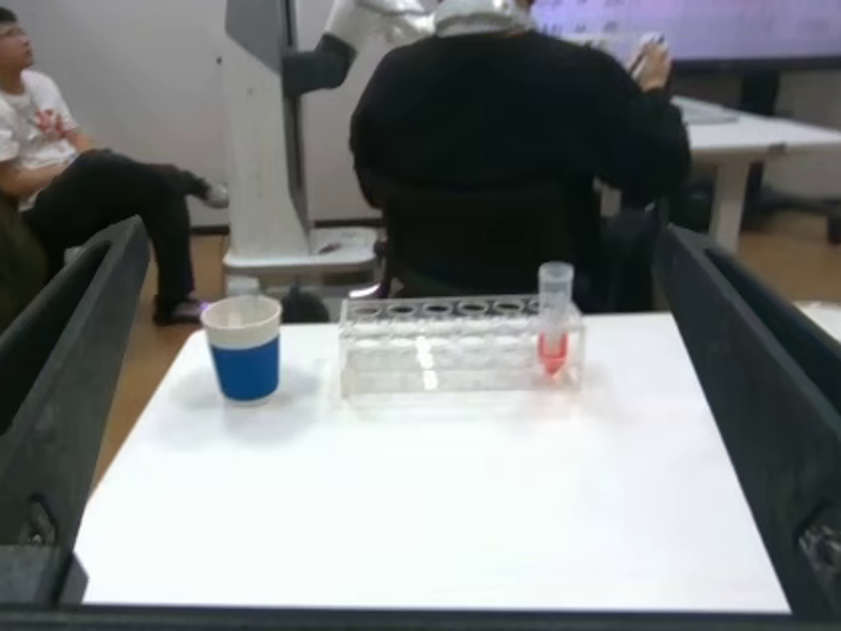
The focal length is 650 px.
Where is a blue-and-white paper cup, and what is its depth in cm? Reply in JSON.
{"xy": [243, 319], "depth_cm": 65.6}
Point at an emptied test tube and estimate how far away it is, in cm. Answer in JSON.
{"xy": [553, 273], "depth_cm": 61.1}
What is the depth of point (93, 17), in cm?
330.7
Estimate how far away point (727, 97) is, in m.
3.24
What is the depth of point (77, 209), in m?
2.27
